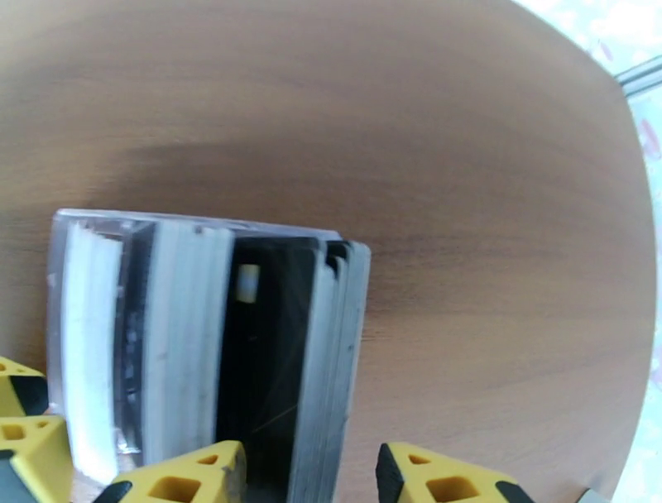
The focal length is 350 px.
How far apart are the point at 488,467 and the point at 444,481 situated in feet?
0.558

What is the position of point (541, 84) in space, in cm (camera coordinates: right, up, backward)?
(17.9, 15.6, -21.0)

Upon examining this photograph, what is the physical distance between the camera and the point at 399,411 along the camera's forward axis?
17.2 centimetres

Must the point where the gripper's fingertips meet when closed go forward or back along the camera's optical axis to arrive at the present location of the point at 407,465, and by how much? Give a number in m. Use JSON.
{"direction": "back", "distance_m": 0.018}

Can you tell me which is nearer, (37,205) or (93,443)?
(93,443)

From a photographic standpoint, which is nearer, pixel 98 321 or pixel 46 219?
pixel 98 321

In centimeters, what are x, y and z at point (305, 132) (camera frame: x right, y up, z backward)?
(-1.0, 6.9, -16.2)

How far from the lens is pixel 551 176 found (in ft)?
0.672

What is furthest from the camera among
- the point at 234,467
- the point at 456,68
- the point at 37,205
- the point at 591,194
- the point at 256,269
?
the point at 591,194

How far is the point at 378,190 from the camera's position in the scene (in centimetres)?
17.0

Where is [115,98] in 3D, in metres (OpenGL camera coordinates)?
(-0.110, 0.092, -0.138)

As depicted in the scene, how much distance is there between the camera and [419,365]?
0.174 m

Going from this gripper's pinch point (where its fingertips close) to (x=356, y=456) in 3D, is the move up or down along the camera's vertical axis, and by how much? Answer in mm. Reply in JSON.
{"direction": "down", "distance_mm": 48}

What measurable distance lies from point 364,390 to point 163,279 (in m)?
0.118

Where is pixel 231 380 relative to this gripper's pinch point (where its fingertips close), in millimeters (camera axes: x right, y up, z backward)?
(-30, 17, -8)

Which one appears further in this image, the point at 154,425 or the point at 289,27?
the point at 289,27

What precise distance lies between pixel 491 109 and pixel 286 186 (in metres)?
0.149

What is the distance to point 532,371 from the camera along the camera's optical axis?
198 mm

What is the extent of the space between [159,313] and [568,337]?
26.1 centimetres

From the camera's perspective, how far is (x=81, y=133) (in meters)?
0.134

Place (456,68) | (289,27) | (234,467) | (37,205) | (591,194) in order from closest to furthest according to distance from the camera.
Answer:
1. (234,467)
2. (37,205)
3. (289,27)
4. (456,68)
5. (591,194)

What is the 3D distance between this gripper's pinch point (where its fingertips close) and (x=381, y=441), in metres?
0.094

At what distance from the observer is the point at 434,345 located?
0.176 m

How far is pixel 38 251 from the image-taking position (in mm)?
128

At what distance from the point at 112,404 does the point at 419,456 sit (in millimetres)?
91

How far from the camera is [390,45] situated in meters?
0.175
